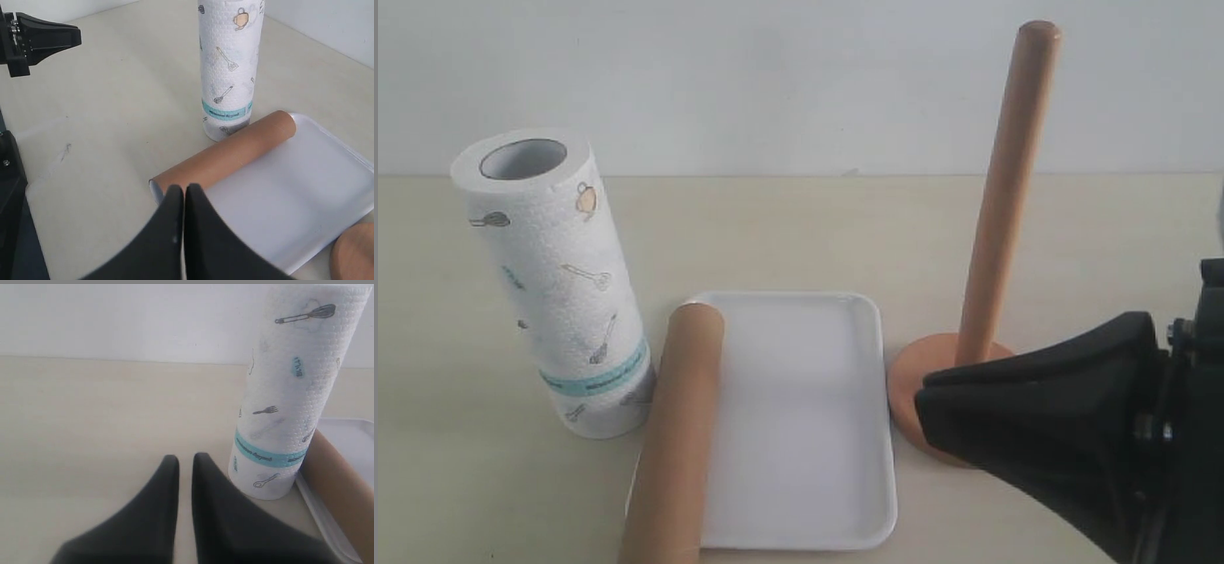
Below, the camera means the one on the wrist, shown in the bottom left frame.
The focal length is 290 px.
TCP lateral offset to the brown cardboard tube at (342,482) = right by 165 millimetres
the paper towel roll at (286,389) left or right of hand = right
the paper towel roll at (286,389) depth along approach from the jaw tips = 150 millimetres
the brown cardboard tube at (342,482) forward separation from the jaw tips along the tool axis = 162 millimetres
